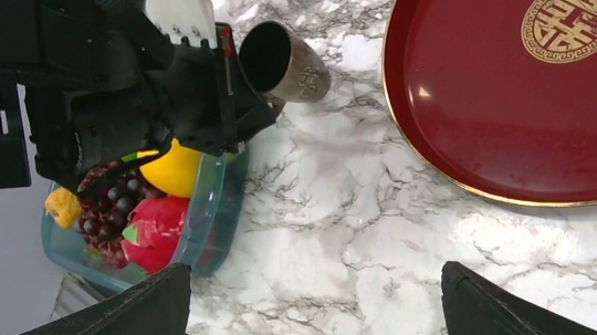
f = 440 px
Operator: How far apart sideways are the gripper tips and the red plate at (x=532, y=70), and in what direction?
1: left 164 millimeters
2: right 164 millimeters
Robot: 2: right 164 millimeters
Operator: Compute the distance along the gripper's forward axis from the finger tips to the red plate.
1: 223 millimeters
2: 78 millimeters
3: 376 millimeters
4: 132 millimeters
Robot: 1: 223 millimeters
